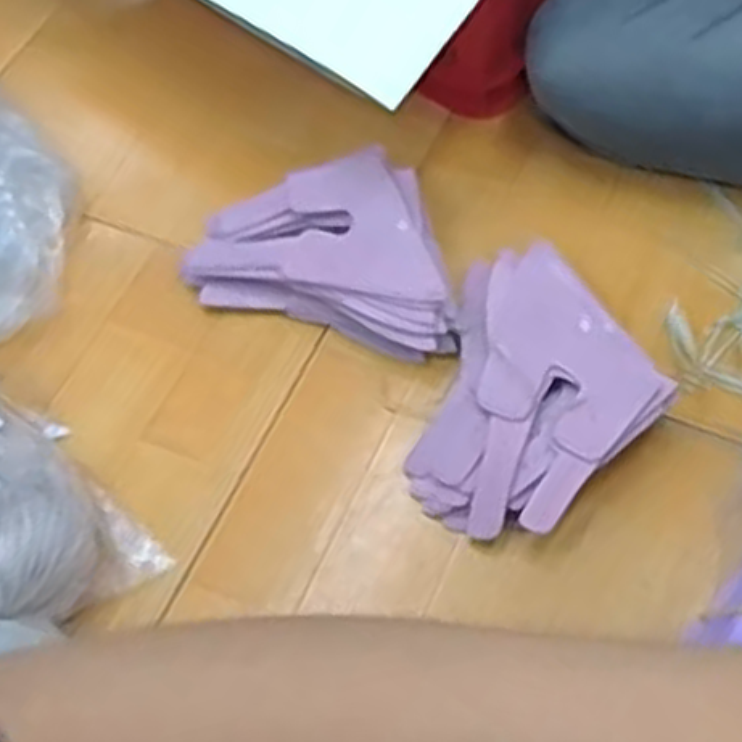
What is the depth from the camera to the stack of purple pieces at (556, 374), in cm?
81.3
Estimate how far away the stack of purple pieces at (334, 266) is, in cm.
88.9
